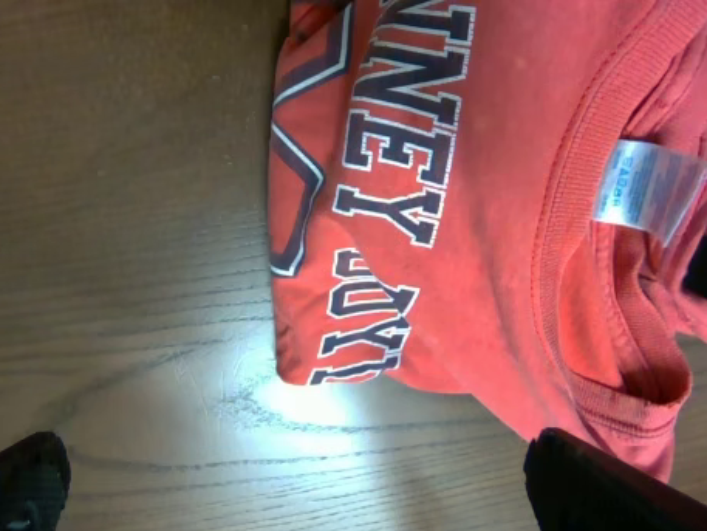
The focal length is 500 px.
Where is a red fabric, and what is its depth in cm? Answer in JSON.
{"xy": [523, 307], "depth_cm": 18.5}
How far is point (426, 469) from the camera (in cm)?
30.2
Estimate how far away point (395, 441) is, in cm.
29.5
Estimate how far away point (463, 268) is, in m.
0.192
